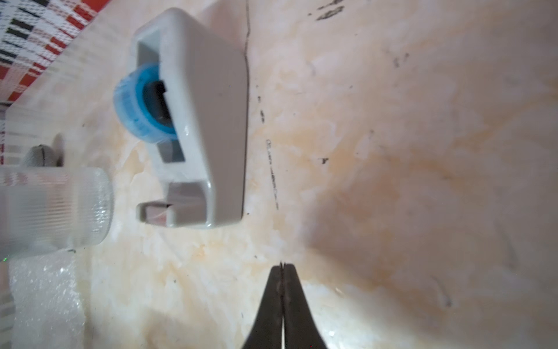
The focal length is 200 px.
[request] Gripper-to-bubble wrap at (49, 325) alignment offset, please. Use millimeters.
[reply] left: 332 mm / down: 221 mm
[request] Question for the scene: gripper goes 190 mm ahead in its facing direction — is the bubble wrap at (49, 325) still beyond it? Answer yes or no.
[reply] no
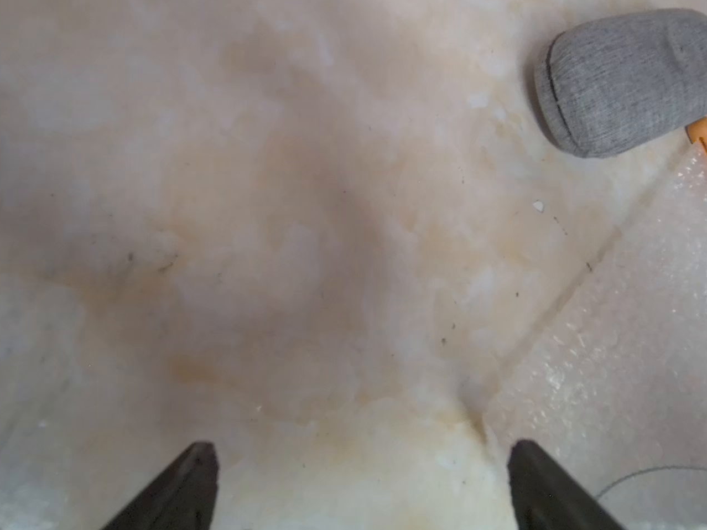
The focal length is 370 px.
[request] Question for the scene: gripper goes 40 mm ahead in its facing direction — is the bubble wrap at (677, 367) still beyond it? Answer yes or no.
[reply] yes
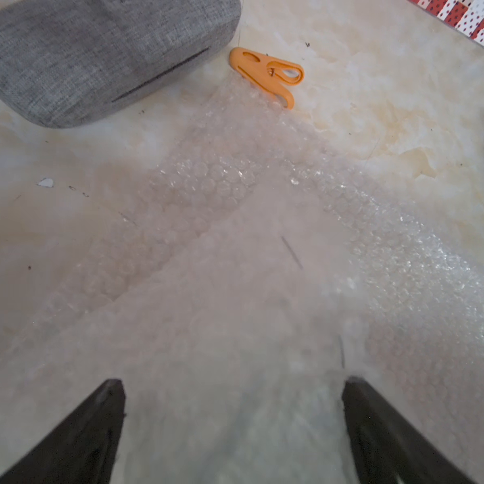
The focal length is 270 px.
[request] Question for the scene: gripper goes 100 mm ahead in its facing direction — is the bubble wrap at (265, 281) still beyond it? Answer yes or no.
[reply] no
